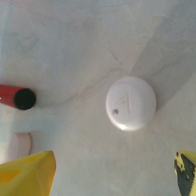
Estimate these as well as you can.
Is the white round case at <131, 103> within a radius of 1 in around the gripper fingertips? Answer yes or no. no
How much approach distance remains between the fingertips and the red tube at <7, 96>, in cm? 17.6 cm
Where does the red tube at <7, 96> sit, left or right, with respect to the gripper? left
